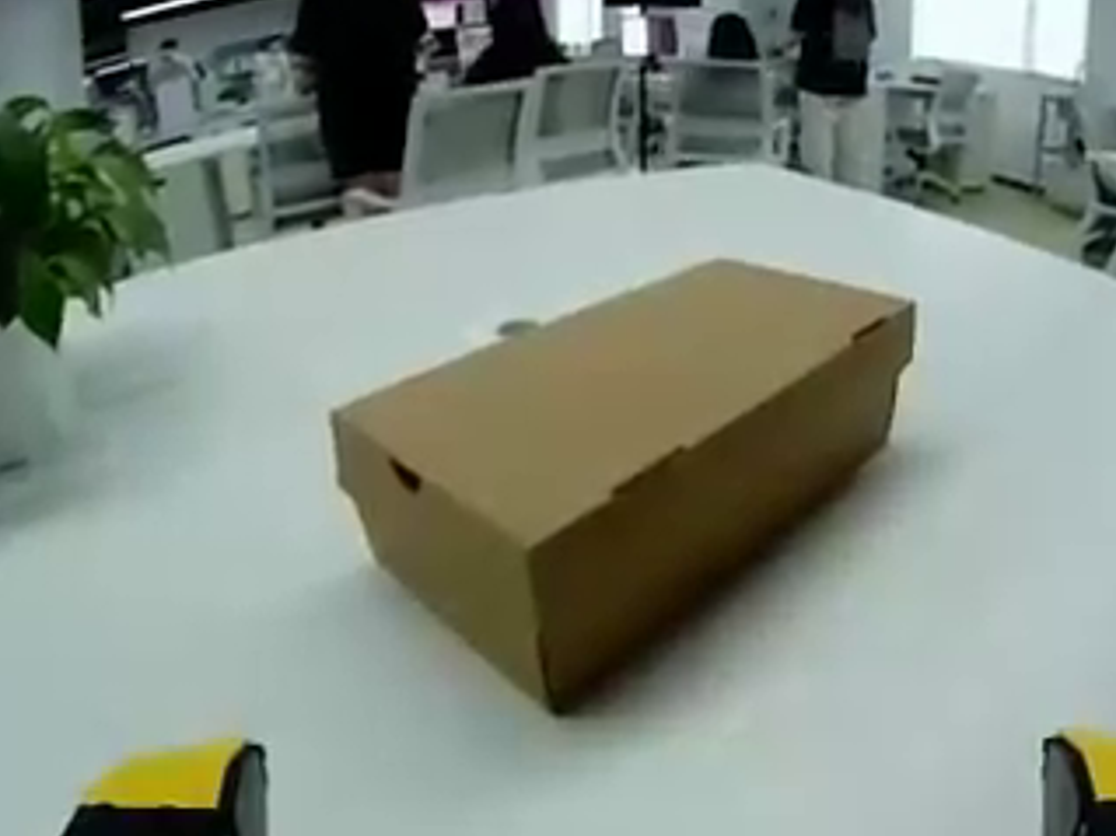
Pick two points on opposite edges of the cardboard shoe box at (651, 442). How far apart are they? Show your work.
Real size ≈ 15.8 cm
Edges: (556, 322), (743, 558)
Size in the image = √((743 − 556)² + (558 − 322)²) = 301 px
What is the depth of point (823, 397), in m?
0.369
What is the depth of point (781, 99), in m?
3.486
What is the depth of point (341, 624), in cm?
33.2
